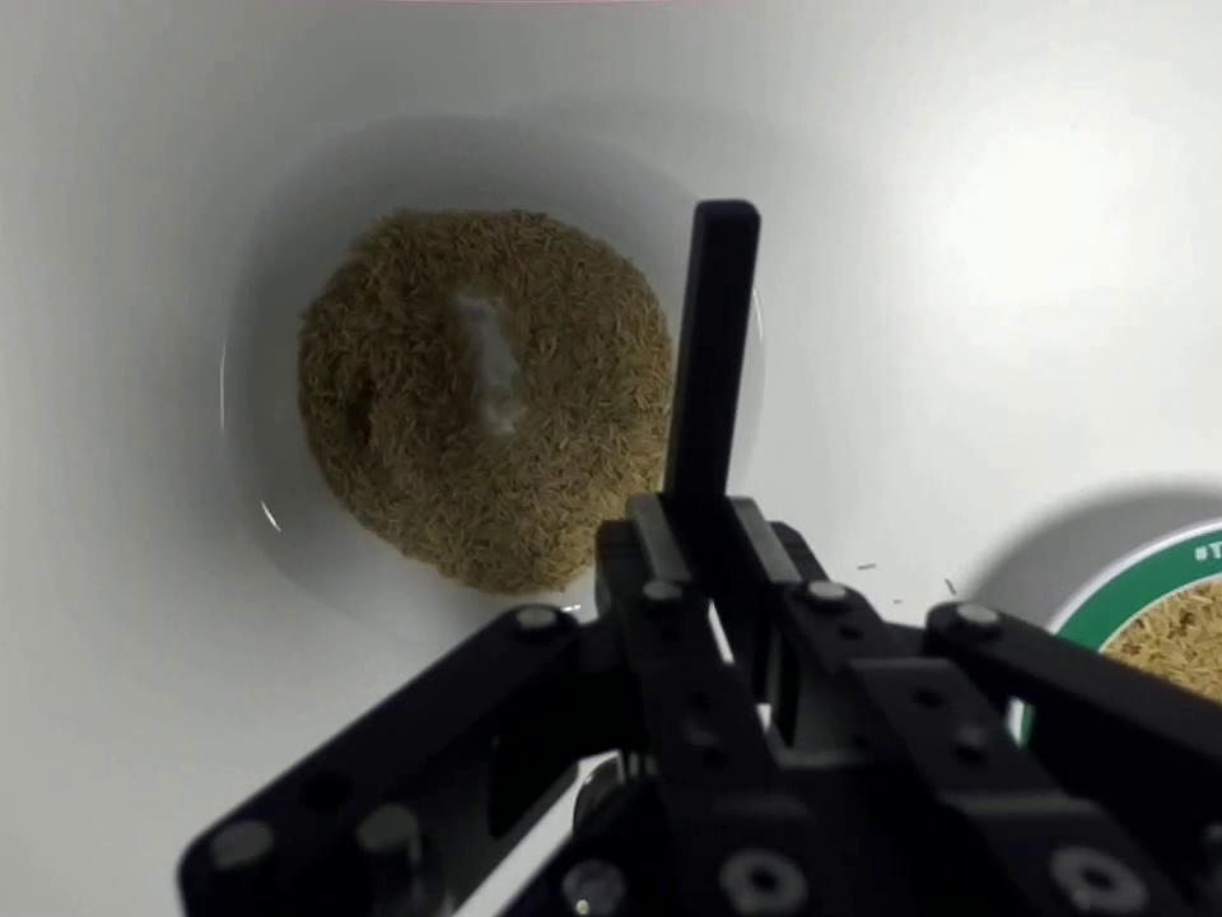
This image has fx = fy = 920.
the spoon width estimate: 1.1 cm
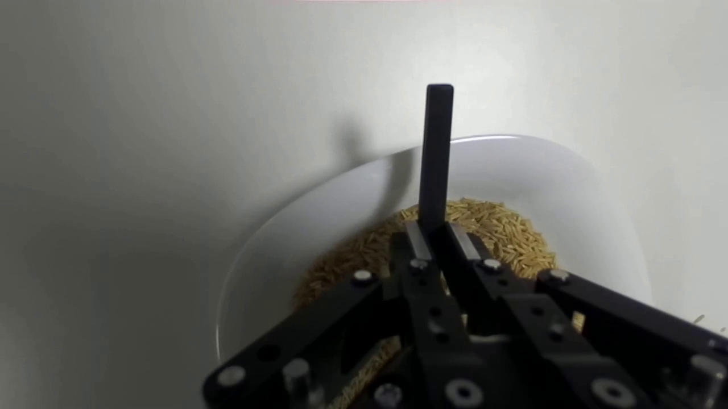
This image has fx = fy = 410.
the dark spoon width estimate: 1.0 cm
